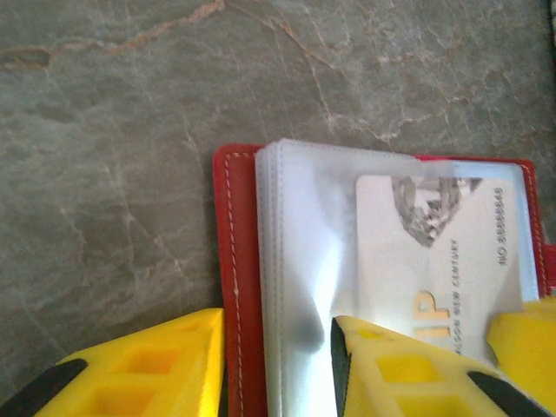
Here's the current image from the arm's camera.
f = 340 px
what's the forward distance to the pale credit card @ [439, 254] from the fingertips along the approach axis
2.5cm.
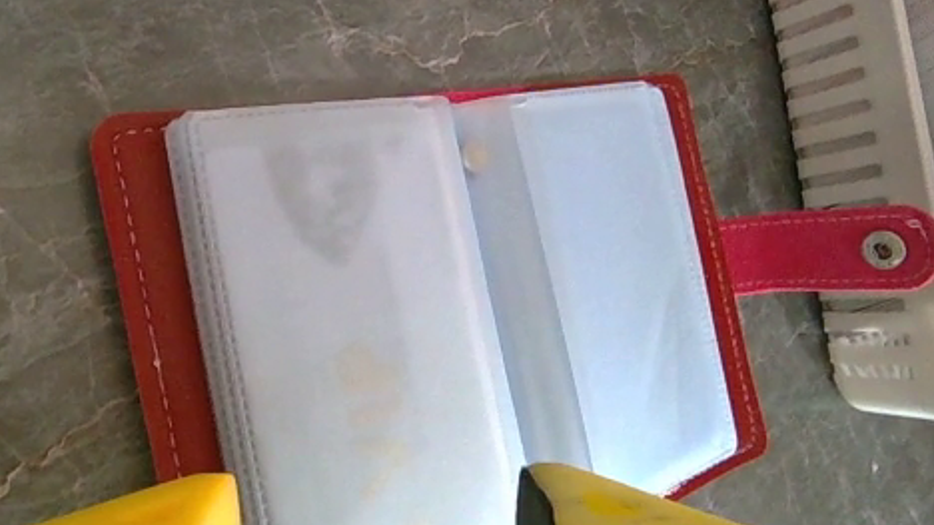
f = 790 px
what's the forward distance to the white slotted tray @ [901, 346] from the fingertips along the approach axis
11.8cm.
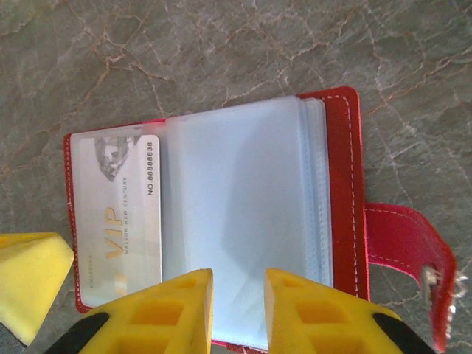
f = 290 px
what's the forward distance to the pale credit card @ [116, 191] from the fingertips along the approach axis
5.7cm.
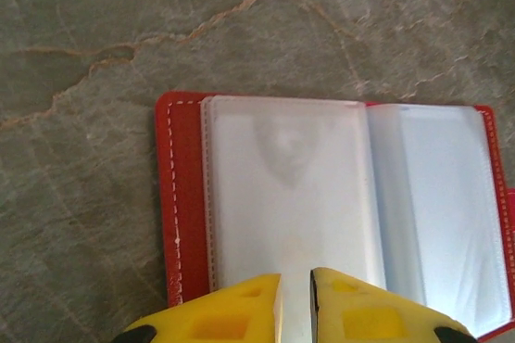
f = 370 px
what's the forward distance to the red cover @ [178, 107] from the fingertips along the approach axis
2.6cm.
